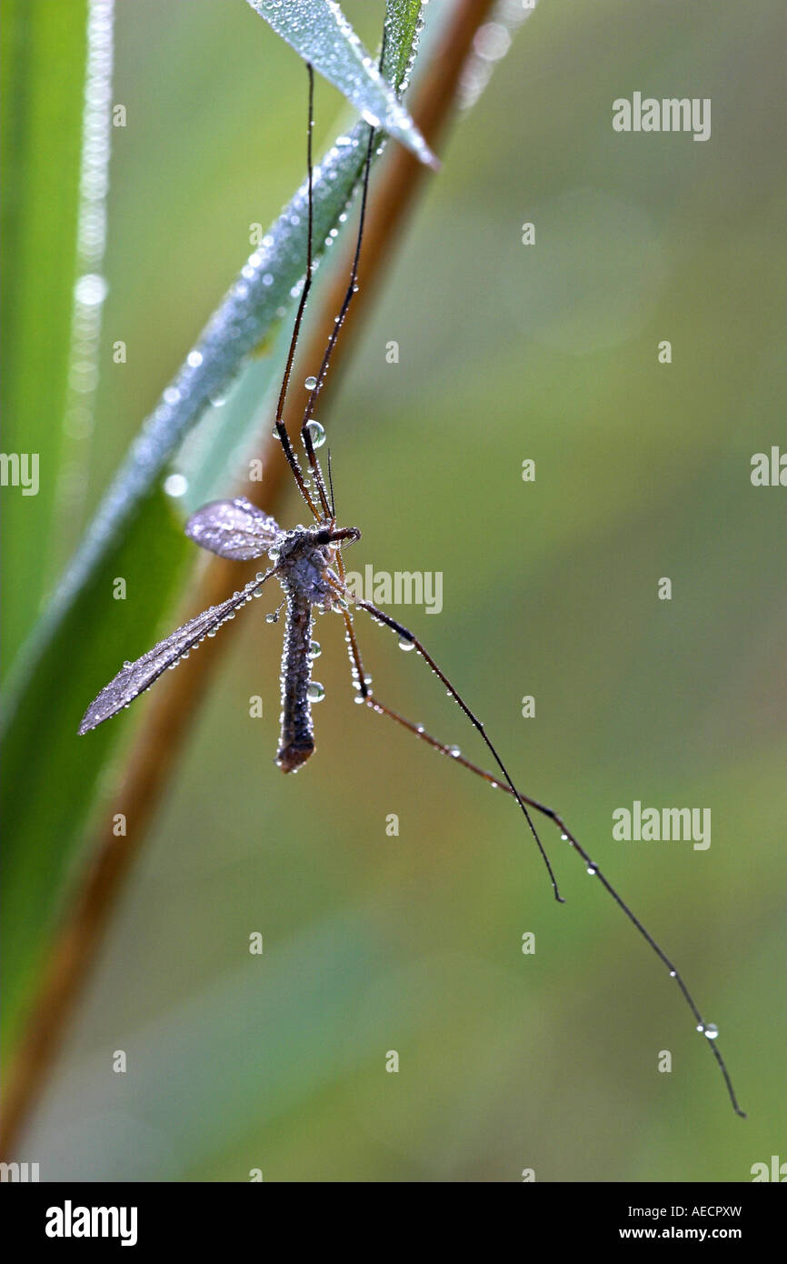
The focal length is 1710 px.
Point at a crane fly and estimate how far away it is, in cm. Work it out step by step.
Location: (329, 588)
Edges: (313, 80), (738, 1111)
Size in the image = √((738 - 313)² + (1111 - 80)²) = 1115 px
True size ≈ 7.4 cm
Depth = focal length · true size / size in the image = 1710 · 7.4 / 1115 = 11.3 cm
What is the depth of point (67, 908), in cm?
13.2
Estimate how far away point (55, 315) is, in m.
0.132
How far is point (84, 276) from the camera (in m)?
0.133
